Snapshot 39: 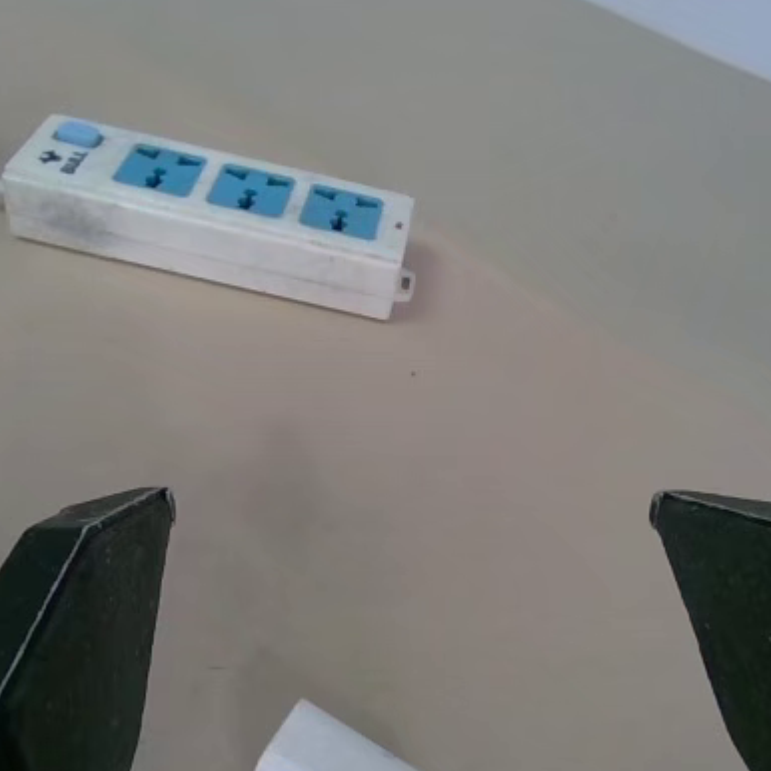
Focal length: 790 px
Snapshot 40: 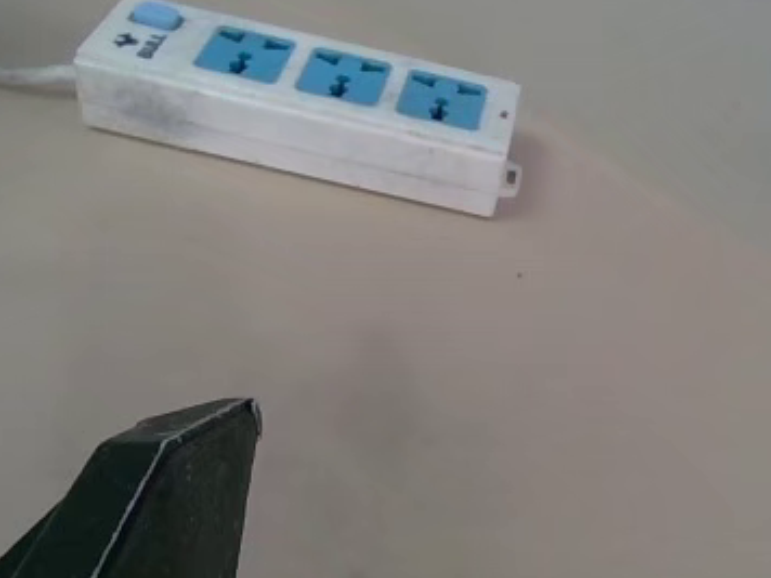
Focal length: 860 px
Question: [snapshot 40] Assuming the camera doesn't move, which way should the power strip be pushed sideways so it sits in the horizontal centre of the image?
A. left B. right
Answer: B. right

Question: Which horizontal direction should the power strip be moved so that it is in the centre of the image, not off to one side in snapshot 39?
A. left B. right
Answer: B. right

